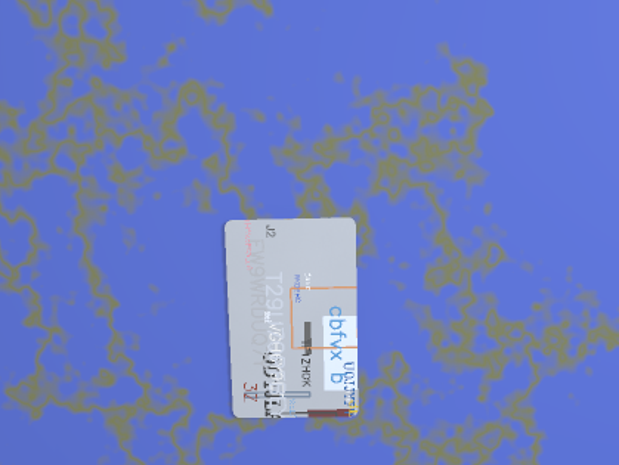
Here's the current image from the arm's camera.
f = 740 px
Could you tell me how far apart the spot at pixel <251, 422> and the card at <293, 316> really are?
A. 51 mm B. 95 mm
A. 51 mm
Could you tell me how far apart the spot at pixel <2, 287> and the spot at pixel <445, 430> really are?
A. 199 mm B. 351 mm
A. 199 mm
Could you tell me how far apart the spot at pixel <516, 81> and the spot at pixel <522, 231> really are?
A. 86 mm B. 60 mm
B. 60 mm
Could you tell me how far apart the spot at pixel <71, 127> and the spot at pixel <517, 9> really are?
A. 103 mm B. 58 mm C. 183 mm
C. 183 mm
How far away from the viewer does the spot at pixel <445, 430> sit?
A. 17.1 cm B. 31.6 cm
B. 31.6 cm
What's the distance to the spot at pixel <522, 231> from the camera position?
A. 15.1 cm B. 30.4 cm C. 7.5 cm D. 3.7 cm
B. 30.4 cm
